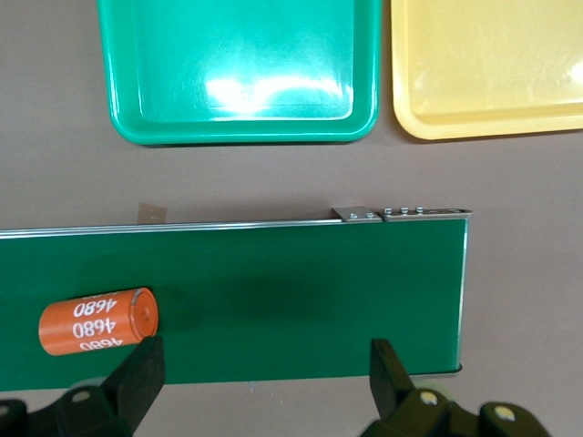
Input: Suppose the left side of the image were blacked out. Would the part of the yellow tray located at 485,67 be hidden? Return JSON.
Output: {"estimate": "no"}
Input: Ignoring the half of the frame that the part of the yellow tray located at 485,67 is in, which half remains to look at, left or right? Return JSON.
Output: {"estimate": "left"}
